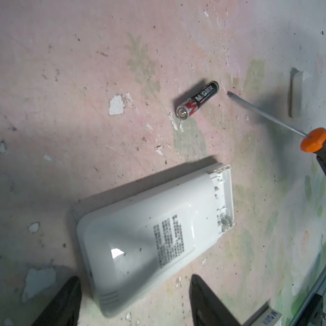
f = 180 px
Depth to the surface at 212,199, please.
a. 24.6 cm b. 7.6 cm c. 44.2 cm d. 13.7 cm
d

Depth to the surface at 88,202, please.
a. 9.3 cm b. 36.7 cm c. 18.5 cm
a

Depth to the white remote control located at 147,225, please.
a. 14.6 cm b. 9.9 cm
b

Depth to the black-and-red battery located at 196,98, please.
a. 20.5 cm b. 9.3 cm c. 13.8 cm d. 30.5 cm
c

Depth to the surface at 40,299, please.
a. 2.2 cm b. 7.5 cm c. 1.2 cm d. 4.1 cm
b

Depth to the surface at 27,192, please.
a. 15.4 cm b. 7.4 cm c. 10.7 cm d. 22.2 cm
b

